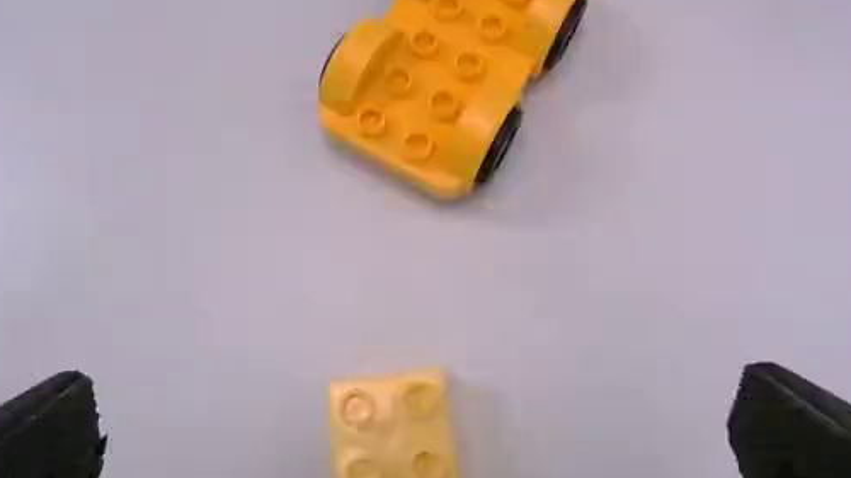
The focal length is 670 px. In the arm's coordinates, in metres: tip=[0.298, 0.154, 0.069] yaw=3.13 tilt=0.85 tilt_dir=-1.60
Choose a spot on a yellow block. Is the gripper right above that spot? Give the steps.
Yellow block: at (399, 470)
Spot straight below the gripper: (412, 422)
Offset right in the picture ≈ -0.004 m
Offset up in the picture ≈ -0.012 m
Picture right, in the arm's axes = (cos(yaw), sin(yaw)) = (cos(3.13), sin(3.13)) = (-1.000, 0.012)
Picture up, in the arm's axes = (-sin(yaw), cos(yaw)) = (-0.012, -1.000)
Move = offset right × picture right + offset up × picture up = -0.004 × (-1.000, 0.012) + (-0.012) × (-0.012, -1.000) = (0.004, 0.012) m
New position = tip + move = (0.298, 0.154) + (0.004, 0.012) = (0.302, 0.166) m
Length of the move = √(0.004² + 0.012²) = 0.013 m
Lined up (within 0.02 m)? 0.013 < 0.02, so yes
